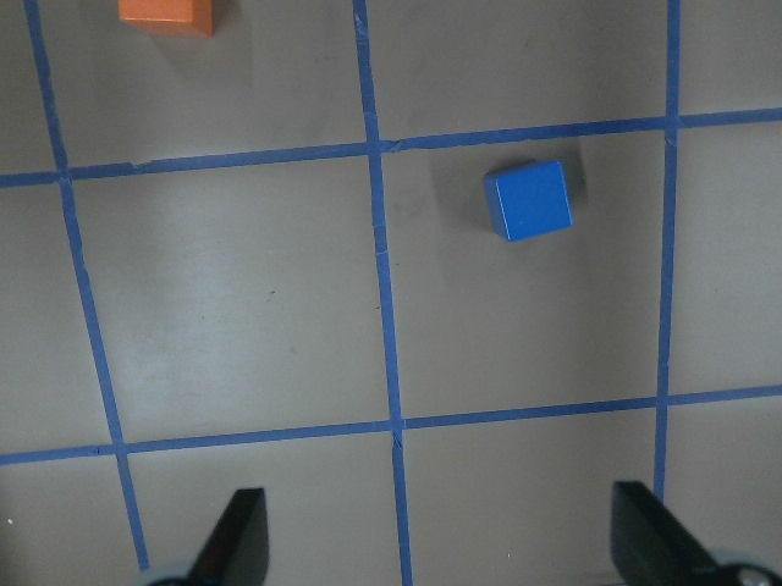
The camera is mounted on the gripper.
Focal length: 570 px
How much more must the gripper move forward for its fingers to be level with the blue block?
26.1cm

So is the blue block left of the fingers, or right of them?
right

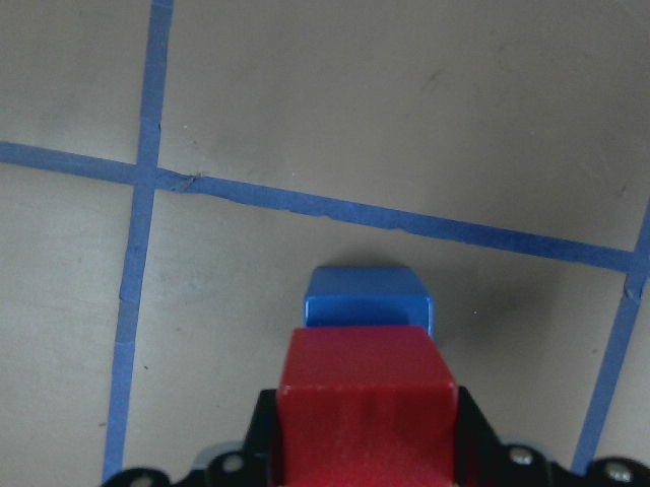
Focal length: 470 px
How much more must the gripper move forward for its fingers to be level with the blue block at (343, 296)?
2.2cm

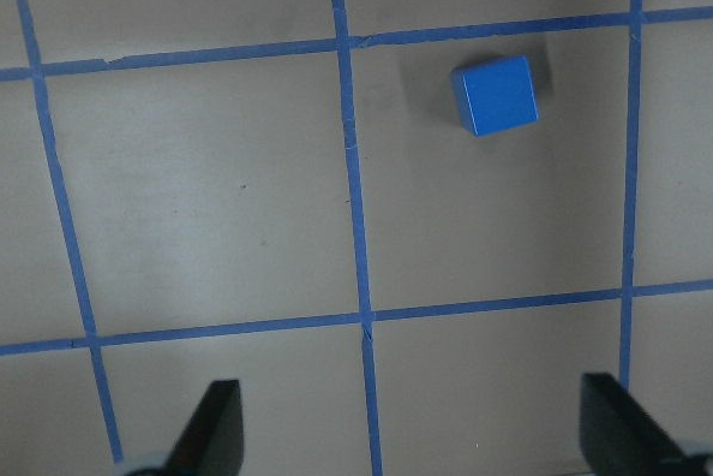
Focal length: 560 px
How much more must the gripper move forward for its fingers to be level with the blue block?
26.1cm

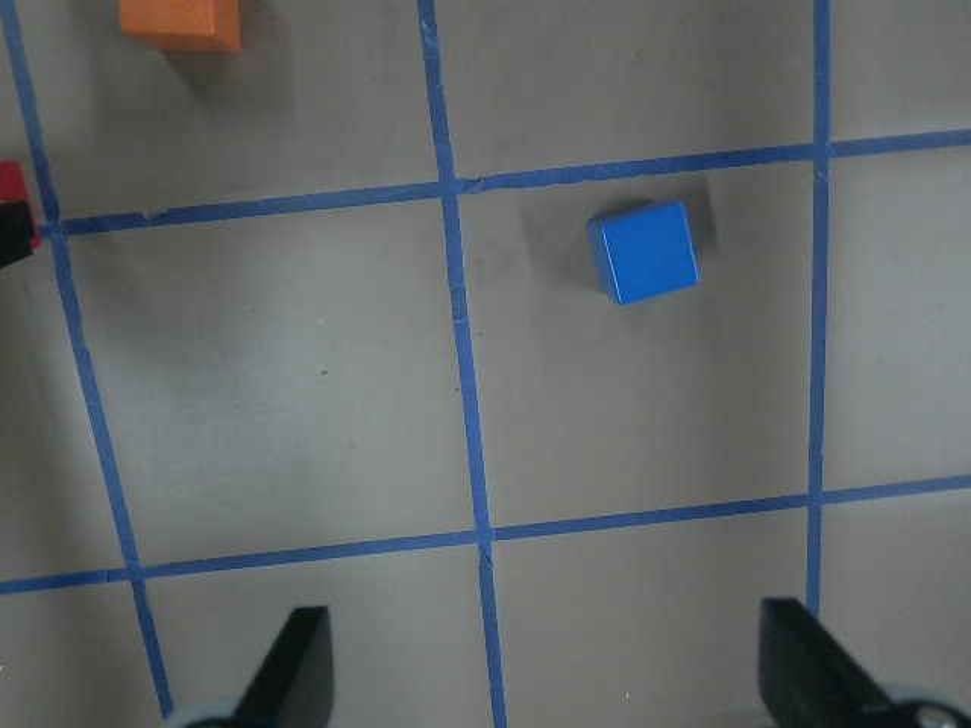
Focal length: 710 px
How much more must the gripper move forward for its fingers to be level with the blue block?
25.6cm

